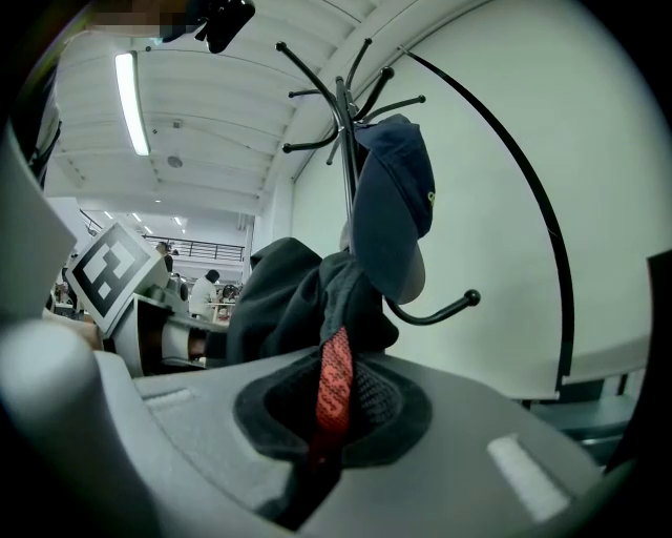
Quick one: depth of the spot at (306, 229)? Tell me briefly.

It's roughly 136 cm from the lens.

At what distance from the camera does the spot at (254, 146) appear? Tell me briefly.

159 cm from the camera.

Judging from the image, how far is the spot at (306, 229) from the spot at (235, 257)? Tell me briefly.

~490 cm

nearer the camera? the spot at (208, 220) or the spot at (228, 188)
Tell me briefly.

The spot at (228, 188), I think.

Distance of the spot at (235, 257) from the lens? Tell me briefly.

Close to 499 cm.

